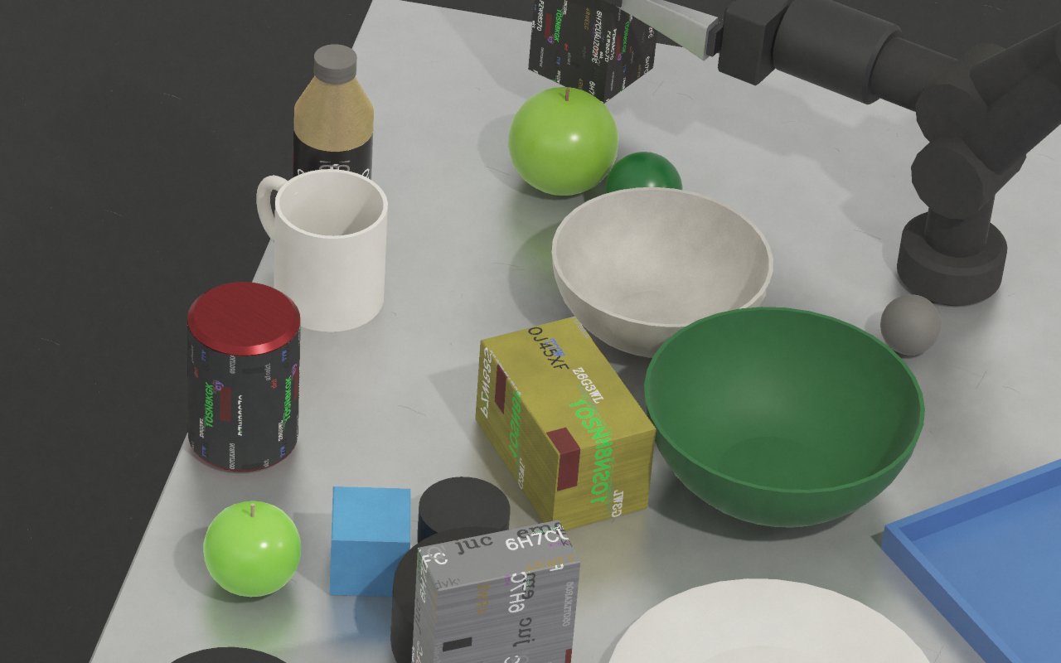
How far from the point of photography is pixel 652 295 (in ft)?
8.010

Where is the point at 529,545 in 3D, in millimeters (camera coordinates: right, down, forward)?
(-1, 125, 1995)

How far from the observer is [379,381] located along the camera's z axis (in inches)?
92.84

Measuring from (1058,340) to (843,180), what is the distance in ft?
0.743

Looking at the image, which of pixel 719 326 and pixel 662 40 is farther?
pixel 662 40

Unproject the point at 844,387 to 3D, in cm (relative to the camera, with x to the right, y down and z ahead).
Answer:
(21.4, 3.8, 233.2)

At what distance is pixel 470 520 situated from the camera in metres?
2.216

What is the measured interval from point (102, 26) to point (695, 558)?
5.971ft

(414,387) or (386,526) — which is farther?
(414,387)

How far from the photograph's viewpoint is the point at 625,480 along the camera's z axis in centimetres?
224.8

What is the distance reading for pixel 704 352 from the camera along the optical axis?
2326 millimetres

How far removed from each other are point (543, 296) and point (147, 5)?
1.592 m

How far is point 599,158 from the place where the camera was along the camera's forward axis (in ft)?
8.176

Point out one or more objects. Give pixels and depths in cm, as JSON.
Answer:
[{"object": "mug", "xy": [327, 245], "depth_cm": 234.6}, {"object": "ball", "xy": [910, 324], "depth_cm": 238.5}]

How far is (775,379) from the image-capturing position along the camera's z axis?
2.344 metres

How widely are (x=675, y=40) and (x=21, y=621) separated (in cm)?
102.6

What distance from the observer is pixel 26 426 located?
3365mm

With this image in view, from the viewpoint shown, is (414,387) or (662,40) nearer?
(414,387)
